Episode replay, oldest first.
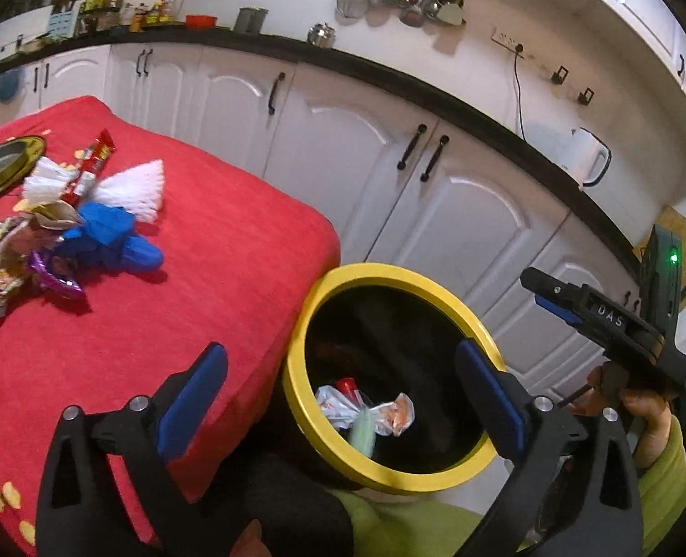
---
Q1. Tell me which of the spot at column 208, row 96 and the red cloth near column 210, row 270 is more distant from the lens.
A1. spot at column 208, row 96

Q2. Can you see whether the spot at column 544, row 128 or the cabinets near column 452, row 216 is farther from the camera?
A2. spot at column 544, row 128

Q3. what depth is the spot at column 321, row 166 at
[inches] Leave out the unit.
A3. 27.6

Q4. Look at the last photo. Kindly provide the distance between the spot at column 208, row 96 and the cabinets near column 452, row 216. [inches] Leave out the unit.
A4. 32.7

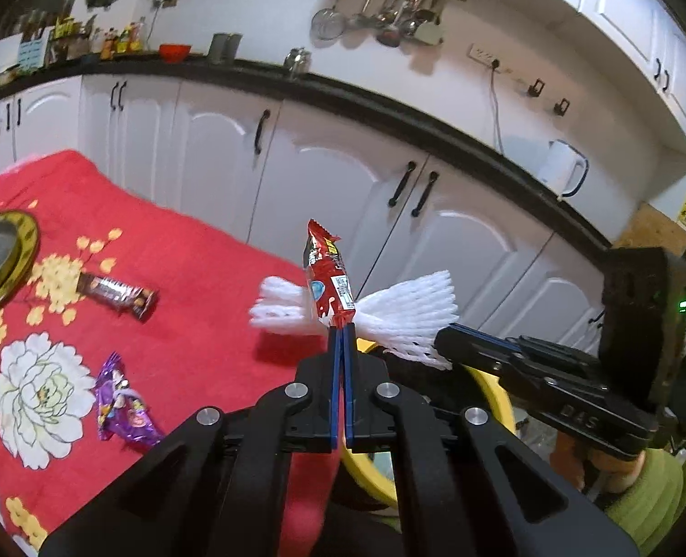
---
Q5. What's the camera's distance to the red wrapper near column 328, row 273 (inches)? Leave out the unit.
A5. 6.3

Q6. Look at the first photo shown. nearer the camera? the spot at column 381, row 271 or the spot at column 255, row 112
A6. spot at column 381, row 271

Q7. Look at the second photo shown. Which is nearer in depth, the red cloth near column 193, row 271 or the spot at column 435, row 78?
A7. red cloth near column 193, row 271

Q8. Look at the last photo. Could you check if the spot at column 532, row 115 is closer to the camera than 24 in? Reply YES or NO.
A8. NO.

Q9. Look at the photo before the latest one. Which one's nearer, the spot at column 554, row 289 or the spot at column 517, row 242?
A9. spot at column 554, row 289

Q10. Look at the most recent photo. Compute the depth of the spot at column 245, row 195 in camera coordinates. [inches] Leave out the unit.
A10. 30.4

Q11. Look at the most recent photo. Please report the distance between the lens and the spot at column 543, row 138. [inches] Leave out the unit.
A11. 33.4

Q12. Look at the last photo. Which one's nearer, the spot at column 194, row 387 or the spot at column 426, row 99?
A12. spot at column 194, row 387

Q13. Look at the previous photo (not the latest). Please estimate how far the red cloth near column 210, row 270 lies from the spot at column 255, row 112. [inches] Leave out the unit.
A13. 27.5

